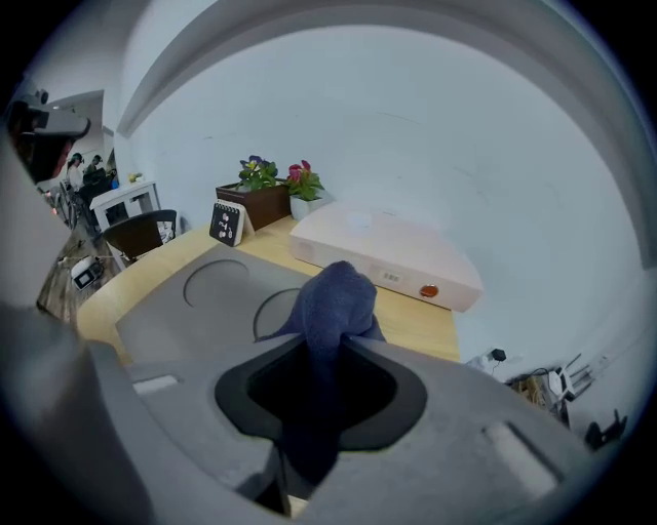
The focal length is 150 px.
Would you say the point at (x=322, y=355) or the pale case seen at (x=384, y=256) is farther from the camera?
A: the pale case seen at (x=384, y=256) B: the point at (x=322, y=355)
A
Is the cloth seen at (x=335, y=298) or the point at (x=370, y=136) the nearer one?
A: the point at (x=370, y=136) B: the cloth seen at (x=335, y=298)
B
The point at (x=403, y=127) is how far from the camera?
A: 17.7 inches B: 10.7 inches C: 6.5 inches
B
